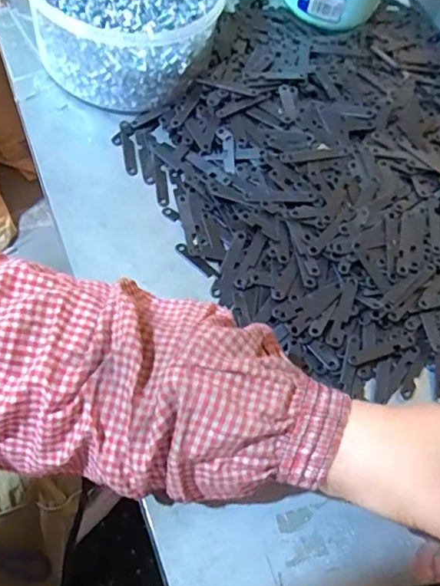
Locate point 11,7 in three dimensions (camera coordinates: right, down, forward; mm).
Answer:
(-183, -246, 516)

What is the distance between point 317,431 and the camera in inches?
10.16

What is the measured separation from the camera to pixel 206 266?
1.289 ft

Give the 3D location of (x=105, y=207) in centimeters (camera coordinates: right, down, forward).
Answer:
(-8.5, -6.1, 41.4)

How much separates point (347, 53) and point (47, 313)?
1.226ft

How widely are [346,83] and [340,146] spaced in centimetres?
7.7

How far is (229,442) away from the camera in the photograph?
0.247 m

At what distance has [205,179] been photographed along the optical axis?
16.83 inches

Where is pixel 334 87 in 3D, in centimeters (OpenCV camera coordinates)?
(9.3, -16.4, 47.8)

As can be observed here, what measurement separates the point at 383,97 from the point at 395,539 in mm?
341

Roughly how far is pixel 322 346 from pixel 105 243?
0.171 m

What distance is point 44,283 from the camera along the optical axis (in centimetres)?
28.2

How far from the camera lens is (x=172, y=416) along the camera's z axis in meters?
0.250

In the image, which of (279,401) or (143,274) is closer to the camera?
(279,401)

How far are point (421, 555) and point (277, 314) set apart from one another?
0.173 metres

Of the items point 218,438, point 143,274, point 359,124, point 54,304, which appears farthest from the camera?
point 359,124

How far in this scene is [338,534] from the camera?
1.006 feet

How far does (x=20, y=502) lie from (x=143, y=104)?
1.160 feet

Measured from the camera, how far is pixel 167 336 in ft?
0.925

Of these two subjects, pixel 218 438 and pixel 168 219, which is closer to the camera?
pixel 218 438

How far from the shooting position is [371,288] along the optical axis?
1.243ft

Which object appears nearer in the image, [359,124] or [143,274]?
[143,274]

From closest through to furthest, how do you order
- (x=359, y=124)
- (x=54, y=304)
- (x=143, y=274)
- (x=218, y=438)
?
(x=218, y=438), (x=54, y=304), (x=143, y=274), (x=359, y=124)
